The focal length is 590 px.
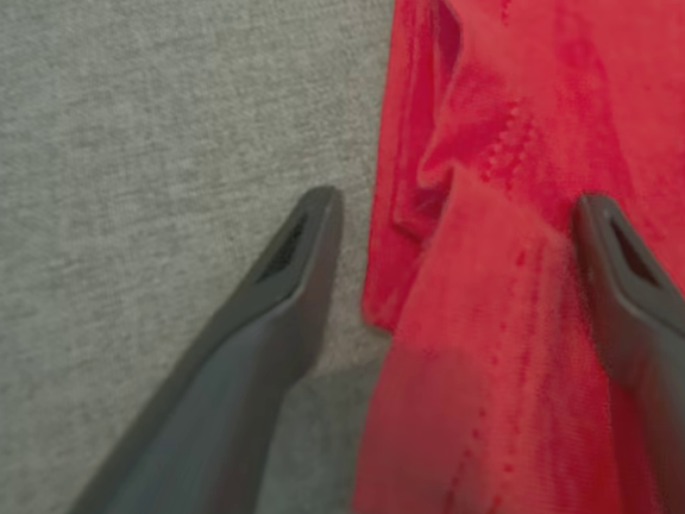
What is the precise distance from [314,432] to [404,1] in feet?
0.238

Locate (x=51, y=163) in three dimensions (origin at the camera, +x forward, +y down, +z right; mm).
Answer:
(99, -15, -46)

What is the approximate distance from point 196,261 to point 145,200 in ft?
0.044

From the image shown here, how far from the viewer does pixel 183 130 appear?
0.325ft

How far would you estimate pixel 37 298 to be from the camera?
9.3 cm

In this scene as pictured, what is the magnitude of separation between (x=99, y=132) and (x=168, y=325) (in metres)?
0.035

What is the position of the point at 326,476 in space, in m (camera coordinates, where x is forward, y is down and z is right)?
(0.086, 0.030, -0.002)

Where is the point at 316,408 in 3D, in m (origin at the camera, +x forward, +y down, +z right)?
(0.088, 0.021, -0.003)

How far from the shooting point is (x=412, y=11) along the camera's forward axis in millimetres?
101

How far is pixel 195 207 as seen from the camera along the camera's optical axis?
95 millimetres

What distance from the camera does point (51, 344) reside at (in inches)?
3.60

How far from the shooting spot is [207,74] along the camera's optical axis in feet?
0.335

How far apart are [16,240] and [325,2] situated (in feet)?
0.210

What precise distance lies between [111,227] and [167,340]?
0.066 ft

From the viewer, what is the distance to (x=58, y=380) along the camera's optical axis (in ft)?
0.296

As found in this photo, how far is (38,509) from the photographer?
8.6 cm

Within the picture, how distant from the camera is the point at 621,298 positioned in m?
0.071

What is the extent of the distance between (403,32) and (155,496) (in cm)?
7.9
